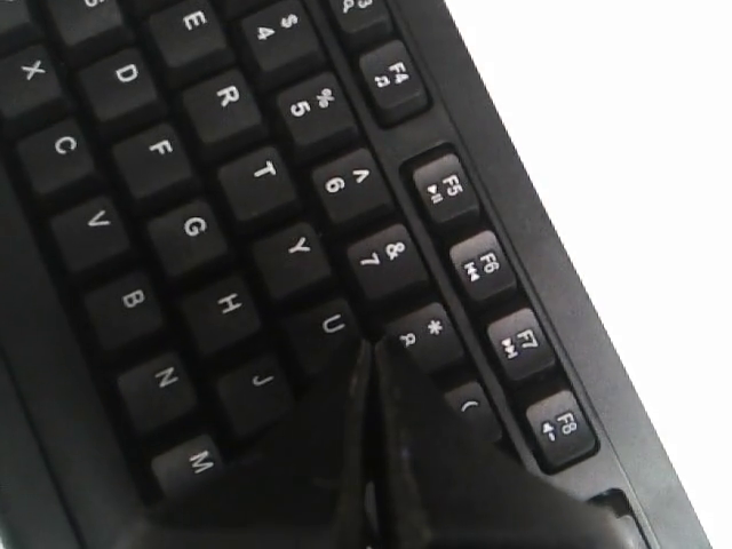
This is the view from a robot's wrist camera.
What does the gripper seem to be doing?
Reaching toward keyboard keys, maybe to press one

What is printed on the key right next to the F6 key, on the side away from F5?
F7 and a skip-forward symbol

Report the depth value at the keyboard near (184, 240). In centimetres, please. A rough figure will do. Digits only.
12

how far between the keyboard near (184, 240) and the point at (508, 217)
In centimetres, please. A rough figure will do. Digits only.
7

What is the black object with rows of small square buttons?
A computer keyboard

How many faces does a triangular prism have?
A triangular prism has five faces.

